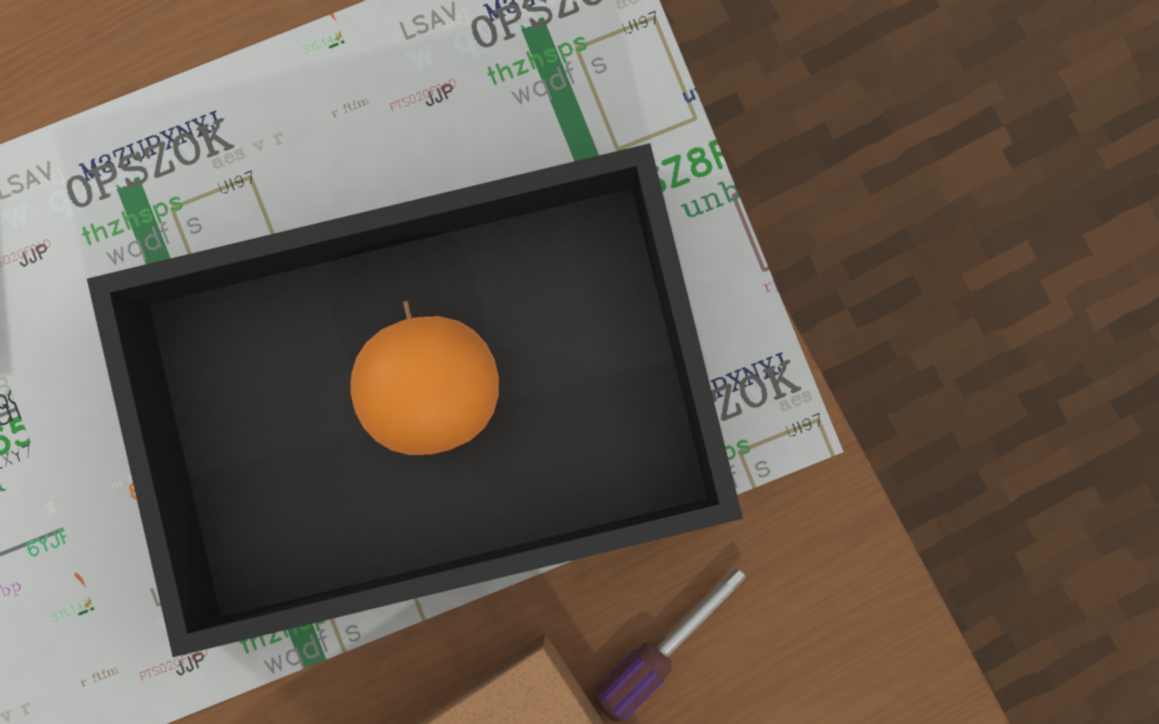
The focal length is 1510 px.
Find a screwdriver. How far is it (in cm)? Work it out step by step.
Location: (655, 659)
Opposite edges: (603, 712), (741, 573)
Apparent size = √((741 − 603)² + (712 − 573)²) = 196 px
Real size ≈ 10.7 cm
Depth = focal length × real size ÷ apparent size = 1510 × 10.7 ÷ 196 = 82.4 cm
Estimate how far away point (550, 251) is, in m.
0.85
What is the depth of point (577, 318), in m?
0.85
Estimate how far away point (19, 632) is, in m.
0.84
